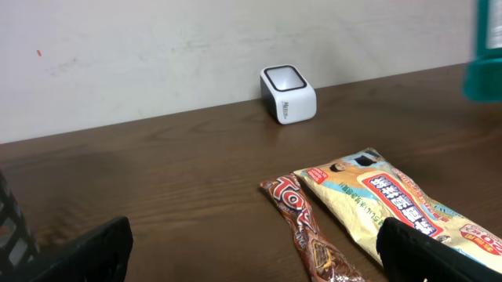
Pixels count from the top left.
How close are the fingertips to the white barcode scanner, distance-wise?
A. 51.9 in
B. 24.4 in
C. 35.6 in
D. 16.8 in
D

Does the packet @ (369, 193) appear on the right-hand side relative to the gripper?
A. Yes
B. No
A

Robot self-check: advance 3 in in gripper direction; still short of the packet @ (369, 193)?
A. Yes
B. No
A

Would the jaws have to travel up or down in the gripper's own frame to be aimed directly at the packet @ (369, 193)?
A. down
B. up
A

